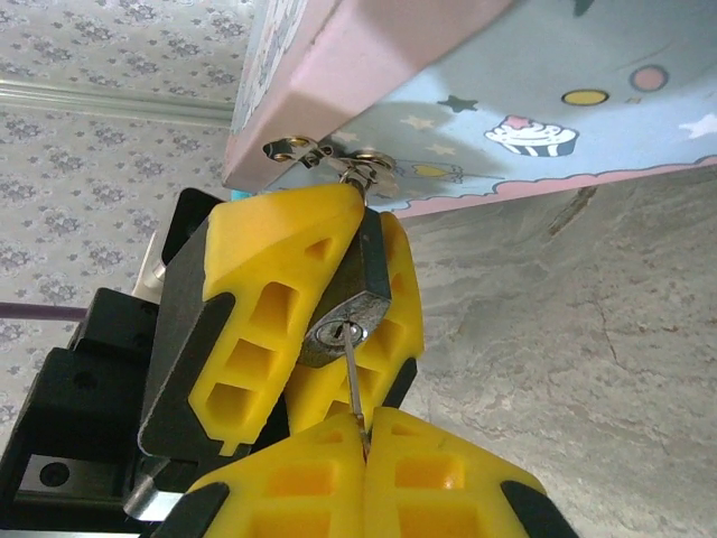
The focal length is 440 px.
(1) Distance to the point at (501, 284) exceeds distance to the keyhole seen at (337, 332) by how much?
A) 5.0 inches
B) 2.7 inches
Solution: B
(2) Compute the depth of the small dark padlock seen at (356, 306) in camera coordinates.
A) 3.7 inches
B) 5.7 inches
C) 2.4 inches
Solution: A
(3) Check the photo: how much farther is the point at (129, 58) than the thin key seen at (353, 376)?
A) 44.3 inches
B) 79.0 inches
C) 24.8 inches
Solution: C
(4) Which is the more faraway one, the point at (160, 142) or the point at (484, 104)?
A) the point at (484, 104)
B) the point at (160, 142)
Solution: B
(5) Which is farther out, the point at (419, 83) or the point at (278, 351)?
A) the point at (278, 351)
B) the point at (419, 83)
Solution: A
